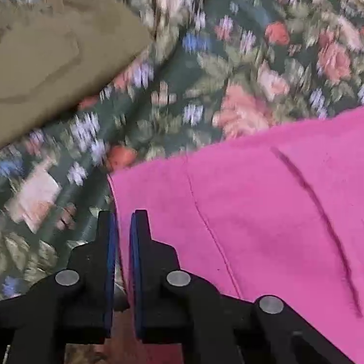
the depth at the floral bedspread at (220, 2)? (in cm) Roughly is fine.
about 24cm
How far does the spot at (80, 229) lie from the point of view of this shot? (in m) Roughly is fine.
about 0.16m
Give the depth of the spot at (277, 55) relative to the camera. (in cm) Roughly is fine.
about 24cm
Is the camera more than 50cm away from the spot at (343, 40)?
no
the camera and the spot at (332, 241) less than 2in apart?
no
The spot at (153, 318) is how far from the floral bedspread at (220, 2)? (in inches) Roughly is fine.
about 10in
